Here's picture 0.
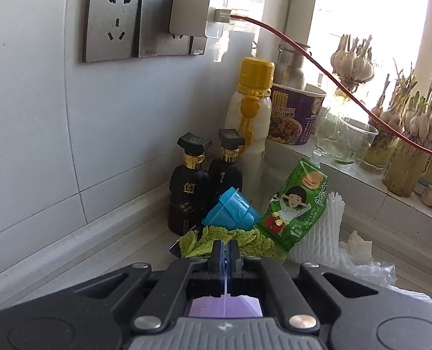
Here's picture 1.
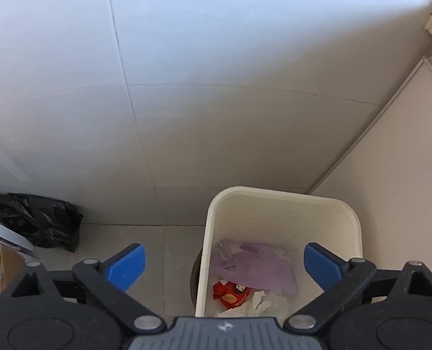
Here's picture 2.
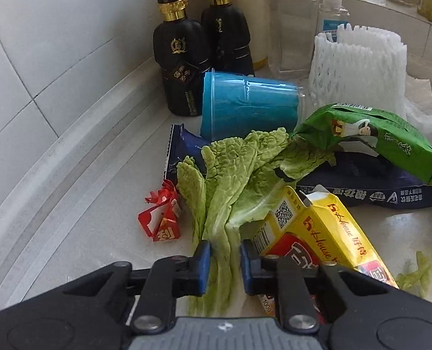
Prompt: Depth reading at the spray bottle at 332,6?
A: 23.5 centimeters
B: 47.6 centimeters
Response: A

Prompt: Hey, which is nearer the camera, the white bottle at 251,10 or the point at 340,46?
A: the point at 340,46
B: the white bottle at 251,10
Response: A

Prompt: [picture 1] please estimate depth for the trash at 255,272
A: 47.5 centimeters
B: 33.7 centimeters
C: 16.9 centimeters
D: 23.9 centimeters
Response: A

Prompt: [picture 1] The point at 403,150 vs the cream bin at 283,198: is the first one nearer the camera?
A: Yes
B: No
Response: A

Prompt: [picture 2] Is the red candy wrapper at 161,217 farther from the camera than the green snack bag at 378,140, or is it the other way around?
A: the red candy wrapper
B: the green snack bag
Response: A

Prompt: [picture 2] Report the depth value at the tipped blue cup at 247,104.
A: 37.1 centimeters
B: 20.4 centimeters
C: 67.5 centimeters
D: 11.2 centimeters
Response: B

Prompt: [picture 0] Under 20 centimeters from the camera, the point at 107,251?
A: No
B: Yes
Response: A

